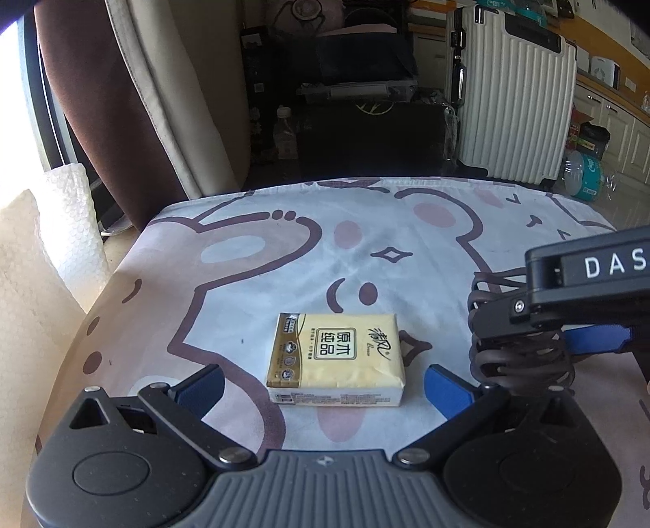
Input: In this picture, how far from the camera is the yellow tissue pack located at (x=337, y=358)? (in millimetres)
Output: It's roughly 161 mm from the lens.
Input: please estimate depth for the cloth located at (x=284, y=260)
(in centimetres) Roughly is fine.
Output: That's 27 cm.
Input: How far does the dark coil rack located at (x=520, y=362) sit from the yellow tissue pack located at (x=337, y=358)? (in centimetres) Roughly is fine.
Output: Approximately 10 cm.
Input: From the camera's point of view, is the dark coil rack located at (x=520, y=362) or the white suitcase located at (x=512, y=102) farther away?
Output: The white suitcase, by depth.
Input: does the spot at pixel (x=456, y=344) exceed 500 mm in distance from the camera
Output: no
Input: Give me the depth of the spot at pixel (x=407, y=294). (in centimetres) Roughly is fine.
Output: Depth: 23 cm.
